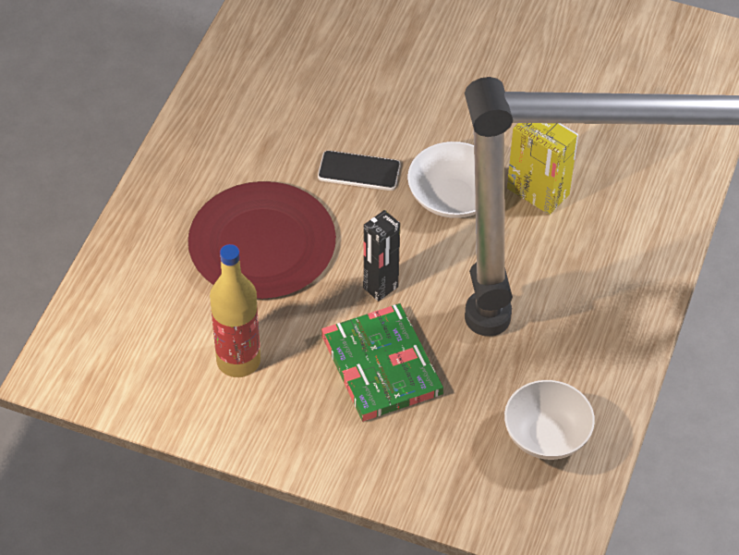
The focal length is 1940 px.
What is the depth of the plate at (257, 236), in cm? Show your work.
True size: about 25.9 cm
Opposite edges: (195, 217), (330, 259)
Size in the image = sqrt((330 - 195)^2 + (259 - 217)^2) = 141 px
Distance = focal length * true size / size in the image = 1940 * 25.9 / 141 = 356.4 cm
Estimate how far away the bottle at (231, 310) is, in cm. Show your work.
True size: about 7.4 cm
Opposite edges: (212, 312), (257, 309)
Size in the image = sqrt((257 - 212)^2 + (312 - 309)^2) = 45 px
Distance = focal length * true size / size in the image = 1940 * 7.4 / 45 = 319.0 cm
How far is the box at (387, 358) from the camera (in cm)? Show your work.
True size: about 15.0 cm
Opposite edges: (343, 379), (421, 343)
Size in the image = sqrt((421 - 343)^2 + (379 - 343)^2) = 86 px
Distance = focal length * true size / size in the image = 1940 * 15.0 / 86 = 338.4 cm
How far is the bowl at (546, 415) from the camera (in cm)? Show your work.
True size: about 13.9 cm
Opposite edges: (519, 389), (579, 448)
Size in the image = sqrt((579 - 519)^2 + (448 - 389)^2) = 84 px
Distance = focal length * true size / size in the image = 1940 * 13.9 / 84 = 321.0 cm
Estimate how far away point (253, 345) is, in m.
3.23
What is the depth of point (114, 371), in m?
3.29
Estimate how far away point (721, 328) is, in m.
4.19
